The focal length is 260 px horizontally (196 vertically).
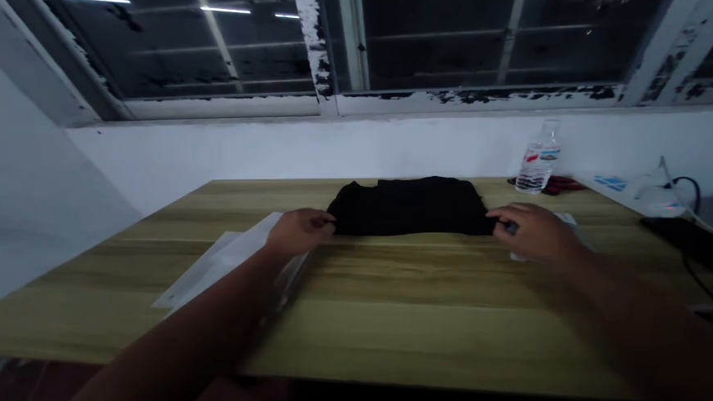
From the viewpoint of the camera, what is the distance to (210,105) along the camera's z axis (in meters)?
0.87

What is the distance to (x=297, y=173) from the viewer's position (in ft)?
2.65

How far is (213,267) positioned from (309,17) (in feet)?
2.37

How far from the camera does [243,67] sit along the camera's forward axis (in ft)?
2.57

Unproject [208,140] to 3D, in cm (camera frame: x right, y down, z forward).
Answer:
(-44.1, -24.0, 82.6)

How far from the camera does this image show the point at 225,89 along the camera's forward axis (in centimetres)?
84.6

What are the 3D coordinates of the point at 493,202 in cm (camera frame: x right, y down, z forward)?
(33.0, 0.8, 59.7)

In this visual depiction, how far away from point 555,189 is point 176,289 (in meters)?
0.85

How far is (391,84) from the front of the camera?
0.68m

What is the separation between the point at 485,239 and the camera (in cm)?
48.7

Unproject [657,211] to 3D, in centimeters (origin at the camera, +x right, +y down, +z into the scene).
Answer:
(63.8, 3.1, 49.7)

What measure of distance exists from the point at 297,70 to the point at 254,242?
62.2cm

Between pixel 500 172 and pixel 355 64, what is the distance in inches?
22.56

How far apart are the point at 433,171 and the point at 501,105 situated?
0.954 ft

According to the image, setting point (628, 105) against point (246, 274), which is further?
point (628, 105)

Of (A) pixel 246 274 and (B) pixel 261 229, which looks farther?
(B) pixel 261 229

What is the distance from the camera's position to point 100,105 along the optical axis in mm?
954

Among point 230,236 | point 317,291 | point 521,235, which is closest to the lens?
point 521,235

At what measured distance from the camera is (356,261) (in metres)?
0.46

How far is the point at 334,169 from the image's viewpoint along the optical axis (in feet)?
2.52

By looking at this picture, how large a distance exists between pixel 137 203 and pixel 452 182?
108.1 centimetres

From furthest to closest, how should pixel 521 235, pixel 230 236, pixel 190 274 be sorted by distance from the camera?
pixel 230 236, pixel 190 274, pixel 521 235
